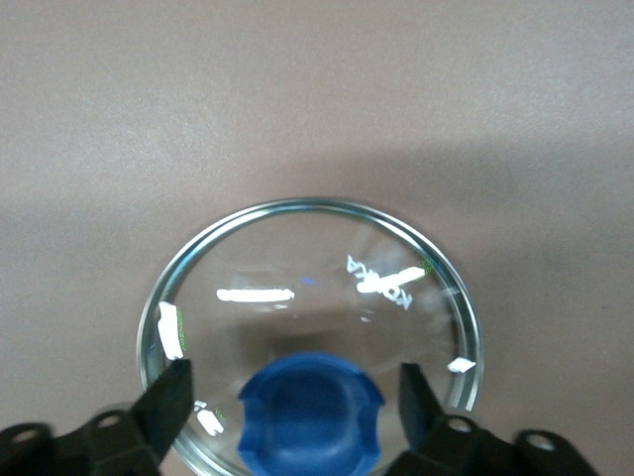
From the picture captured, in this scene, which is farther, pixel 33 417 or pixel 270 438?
pixel 33 417

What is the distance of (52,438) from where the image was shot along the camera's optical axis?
10.9cm

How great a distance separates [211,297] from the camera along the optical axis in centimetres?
19.2

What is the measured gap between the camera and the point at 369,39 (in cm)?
17.0

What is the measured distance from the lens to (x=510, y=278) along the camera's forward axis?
193 mm

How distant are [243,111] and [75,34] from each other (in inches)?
3.14

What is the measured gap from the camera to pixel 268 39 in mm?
170

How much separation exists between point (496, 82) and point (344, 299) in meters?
0.125

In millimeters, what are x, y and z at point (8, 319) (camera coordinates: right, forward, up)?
(-158, 193, -39)

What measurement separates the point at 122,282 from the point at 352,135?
134 mm

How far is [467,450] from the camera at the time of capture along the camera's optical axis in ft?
0.316

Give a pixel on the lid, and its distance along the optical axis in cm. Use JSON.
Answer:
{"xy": [318, 297], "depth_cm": 19.3}

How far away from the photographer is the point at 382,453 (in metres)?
0.211

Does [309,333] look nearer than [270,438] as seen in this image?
No

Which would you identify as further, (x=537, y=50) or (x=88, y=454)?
(x=537, y=50)

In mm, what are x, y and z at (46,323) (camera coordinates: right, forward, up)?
(-140, 194, -42)

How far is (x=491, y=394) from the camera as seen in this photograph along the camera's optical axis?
0.205m

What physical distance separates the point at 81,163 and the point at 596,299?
264 mm

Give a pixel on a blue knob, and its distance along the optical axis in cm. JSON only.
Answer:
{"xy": [311, 413], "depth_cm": 15.1}
